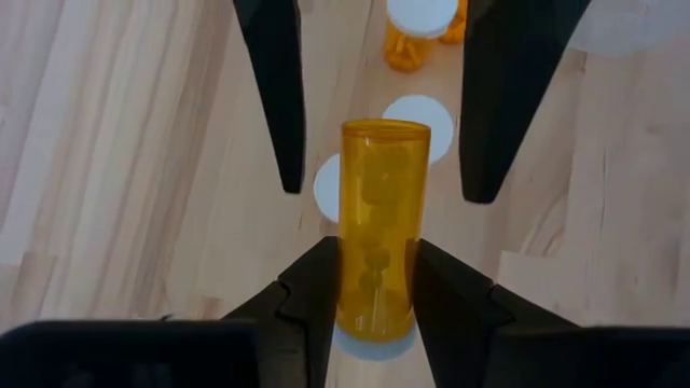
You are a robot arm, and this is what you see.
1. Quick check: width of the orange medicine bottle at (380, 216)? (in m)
0.021
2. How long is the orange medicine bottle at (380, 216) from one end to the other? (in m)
0.060
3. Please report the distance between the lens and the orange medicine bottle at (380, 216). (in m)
0.087
